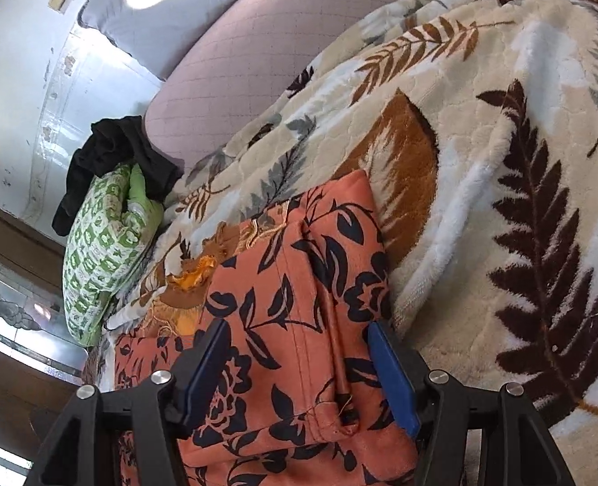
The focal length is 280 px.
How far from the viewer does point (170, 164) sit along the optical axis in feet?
1.541

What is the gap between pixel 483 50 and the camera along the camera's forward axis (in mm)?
154

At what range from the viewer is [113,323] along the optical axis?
0.496 m

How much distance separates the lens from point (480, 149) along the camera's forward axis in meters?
0.140

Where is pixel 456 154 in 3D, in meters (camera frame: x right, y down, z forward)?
(0.104, -0.059, 0.155)

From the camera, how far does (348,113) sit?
253mm

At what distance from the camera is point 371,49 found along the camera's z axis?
11.06 inches

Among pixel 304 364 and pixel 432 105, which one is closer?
pixel 304 364

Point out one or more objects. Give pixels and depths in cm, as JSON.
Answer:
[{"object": "pink mattress", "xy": [269, 45], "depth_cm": 33.5}]

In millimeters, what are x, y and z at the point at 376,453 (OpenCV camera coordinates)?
(33, 89, 88)

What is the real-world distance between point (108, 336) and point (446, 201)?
2.455ft

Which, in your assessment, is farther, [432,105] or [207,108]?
[207,108]

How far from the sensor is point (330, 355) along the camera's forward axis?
0.115 meters

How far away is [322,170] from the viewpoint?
247 mm

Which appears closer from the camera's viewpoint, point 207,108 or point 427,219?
point 427,219

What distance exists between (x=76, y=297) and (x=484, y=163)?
773 millimetres

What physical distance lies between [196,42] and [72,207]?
1.558 feet

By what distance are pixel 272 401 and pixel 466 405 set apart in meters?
0.094
